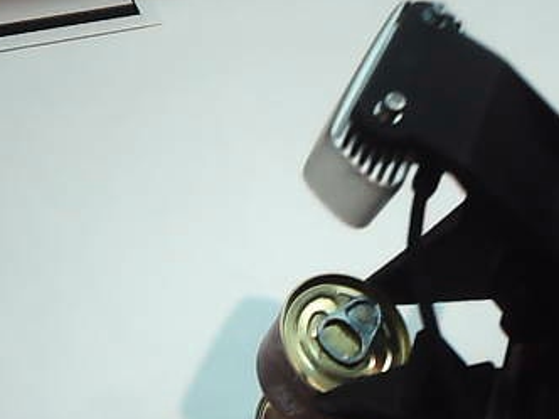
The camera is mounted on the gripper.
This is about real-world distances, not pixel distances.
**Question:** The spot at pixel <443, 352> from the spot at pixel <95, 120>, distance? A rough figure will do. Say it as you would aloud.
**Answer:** thirty-five centimetres

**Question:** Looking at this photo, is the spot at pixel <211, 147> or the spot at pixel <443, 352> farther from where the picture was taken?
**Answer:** the spot at pixel <211, 147>

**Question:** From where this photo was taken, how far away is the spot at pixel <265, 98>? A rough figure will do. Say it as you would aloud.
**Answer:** fifty-four centimetres

